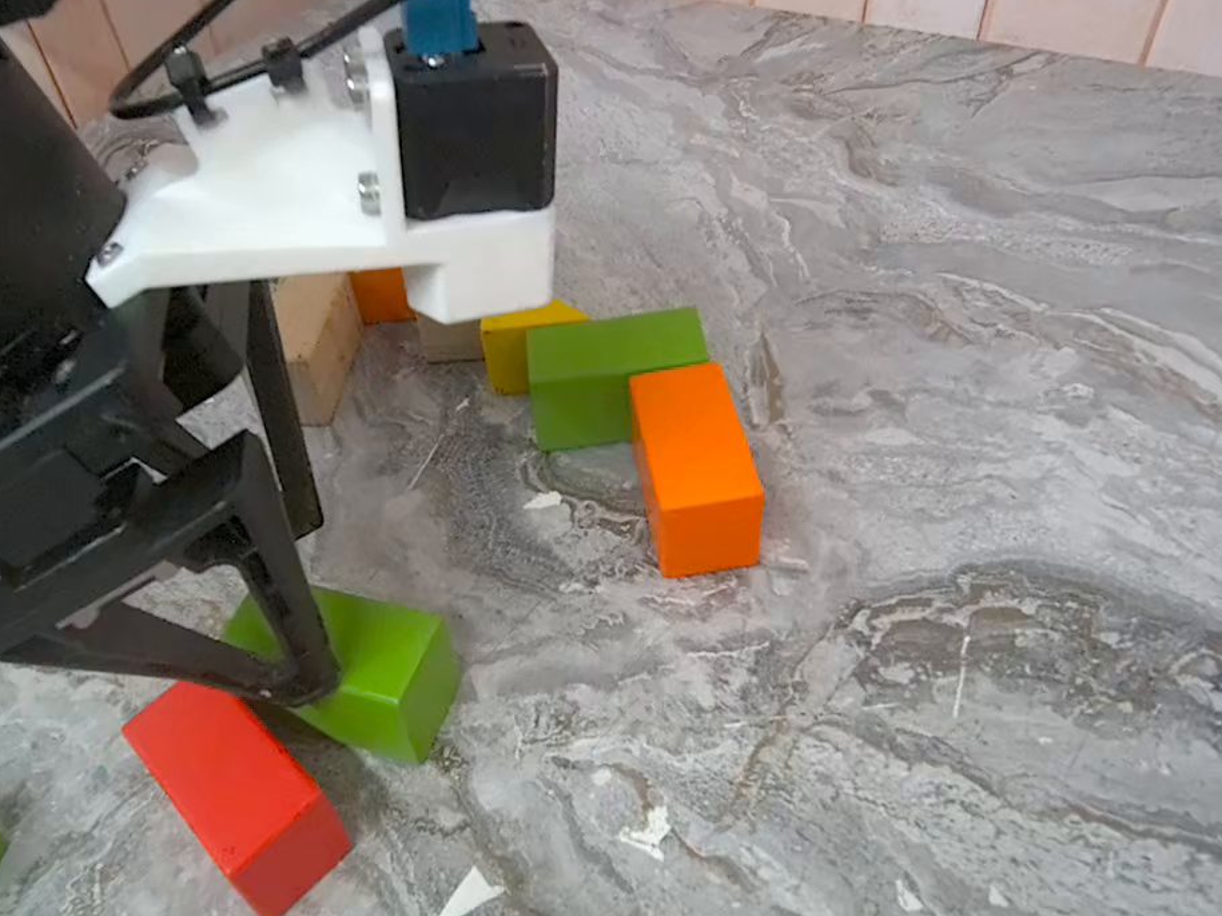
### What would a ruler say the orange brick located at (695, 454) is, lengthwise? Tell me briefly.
It comes to about 64 mm.

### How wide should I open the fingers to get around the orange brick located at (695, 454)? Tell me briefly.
33 mm, roughly.

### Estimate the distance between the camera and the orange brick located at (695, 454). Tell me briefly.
Maybe 267 mm.

